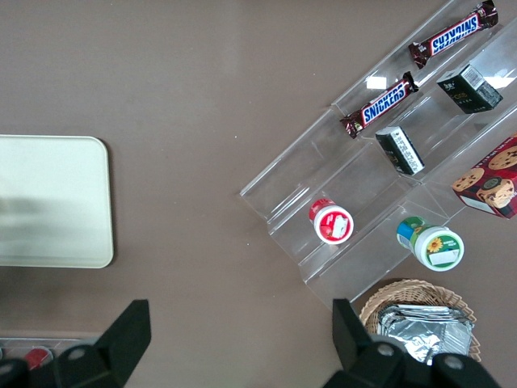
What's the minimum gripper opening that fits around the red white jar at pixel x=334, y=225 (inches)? My estimate is 1.8 inches.
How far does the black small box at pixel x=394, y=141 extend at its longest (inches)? 3.0 inches.
